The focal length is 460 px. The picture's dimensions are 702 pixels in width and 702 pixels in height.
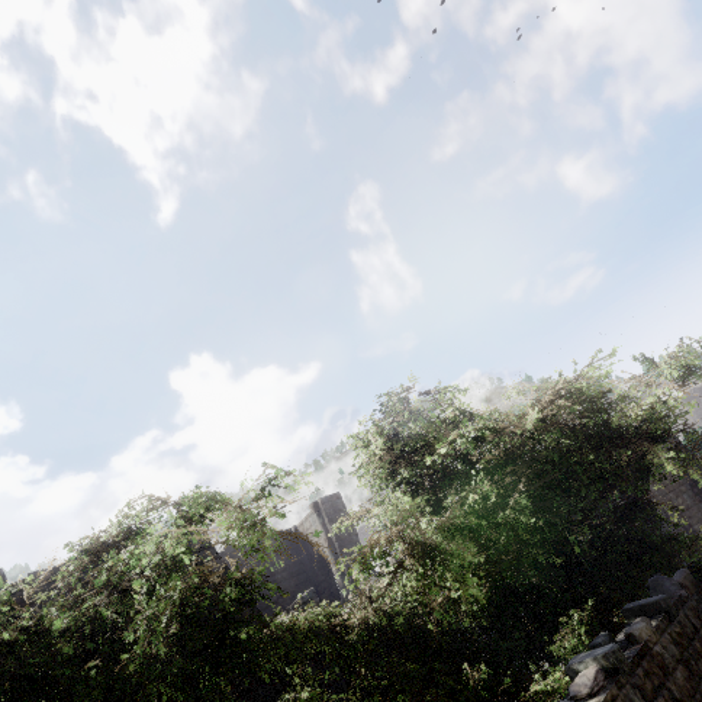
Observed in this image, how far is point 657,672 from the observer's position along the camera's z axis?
730 cm

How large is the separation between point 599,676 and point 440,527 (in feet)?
10.6

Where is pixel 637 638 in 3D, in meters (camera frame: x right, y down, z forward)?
(4.61, 4.62, 7.59)

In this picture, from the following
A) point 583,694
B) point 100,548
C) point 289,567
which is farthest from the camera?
point 289,567

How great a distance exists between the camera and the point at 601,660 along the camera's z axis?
6.89 metres

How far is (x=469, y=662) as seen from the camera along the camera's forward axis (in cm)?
1174

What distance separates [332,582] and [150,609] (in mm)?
22394

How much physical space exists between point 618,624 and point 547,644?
1576 mm

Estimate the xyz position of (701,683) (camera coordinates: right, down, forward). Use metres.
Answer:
(5.77, 5.47, 7.79)

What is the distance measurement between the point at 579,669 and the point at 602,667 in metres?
0.36

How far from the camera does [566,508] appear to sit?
10.7m

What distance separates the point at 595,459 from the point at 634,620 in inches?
119

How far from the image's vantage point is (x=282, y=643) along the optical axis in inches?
376

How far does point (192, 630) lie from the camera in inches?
270

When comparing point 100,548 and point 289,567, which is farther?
point 289,567

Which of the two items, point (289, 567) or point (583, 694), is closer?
point (583, 694)

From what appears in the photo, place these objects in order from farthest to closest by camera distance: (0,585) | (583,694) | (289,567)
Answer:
(289,567), (0,585), (583,694)

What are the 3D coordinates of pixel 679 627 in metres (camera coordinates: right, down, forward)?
(5.90, 4.94, 8.45)

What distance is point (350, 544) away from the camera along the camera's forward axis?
79.5ft

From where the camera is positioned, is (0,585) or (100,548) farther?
(100,548)

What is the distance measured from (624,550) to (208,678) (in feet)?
32.1

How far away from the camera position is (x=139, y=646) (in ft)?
20.1

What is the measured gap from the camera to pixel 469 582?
8.59 meters
